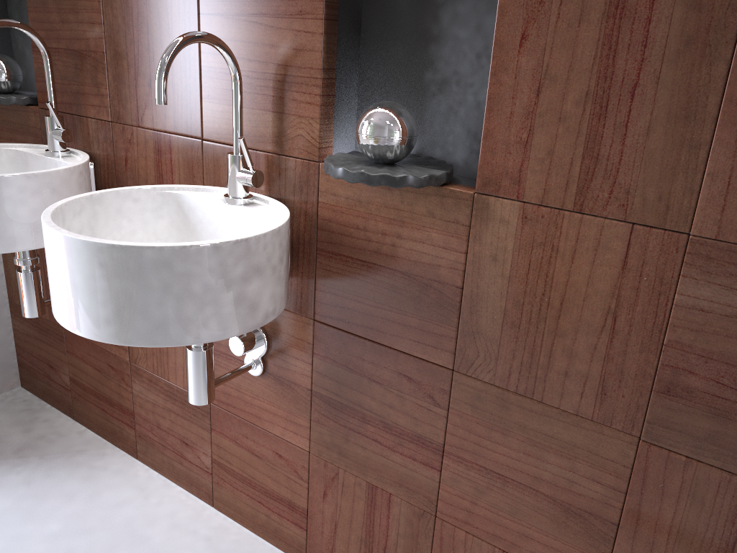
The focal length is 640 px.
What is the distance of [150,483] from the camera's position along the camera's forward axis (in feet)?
5.73

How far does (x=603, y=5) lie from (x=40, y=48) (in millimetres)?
1265

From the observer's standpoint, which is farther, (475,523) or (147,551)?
(147,551)

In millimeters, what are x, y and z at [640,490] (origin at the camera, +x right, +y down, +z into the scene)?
(413, 326, 971)

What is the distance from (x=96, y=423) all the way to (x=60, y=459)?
0.14m

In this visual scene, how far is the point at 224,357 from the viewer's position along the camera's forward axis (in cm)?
148

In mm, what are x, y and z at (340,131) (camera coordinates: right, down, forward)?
(-54, -275, 1211)

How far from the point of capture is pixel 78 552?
150 cm

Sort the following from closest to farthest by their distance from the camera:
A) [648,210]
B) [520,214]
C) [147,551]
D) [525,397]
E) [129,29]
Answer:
[648,210] → [520,214] → [525,397] → [129,29] → [147,551]

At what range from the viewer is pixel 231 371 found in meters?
1.36

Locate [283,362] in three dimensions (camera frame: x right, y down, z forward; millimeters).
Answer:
(-181, 184, 1369)

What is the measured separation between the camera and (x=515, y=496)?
3.64 ft

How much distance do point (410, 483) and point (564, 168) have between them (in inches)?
26.7

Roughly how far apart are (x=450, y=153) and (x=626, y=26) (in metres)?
0.38

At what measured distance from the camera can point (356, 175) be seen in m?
1.00

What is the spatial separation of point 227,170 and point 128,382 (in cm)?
77

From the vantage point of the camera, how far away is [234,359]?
1.46 meters

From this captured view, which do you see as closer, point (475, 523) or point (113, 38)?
point (475, 523)

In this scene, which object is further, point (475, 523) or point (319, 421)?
point (319, 421)

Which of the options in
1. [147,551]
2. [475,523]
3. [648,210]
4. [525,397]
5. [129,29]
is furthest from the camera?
[147,551]

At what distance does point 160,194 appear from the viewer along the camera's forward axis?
1.30 m

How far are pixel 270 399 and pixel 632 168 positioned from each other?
909mm

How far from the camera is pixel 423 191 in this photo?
41.8 inches
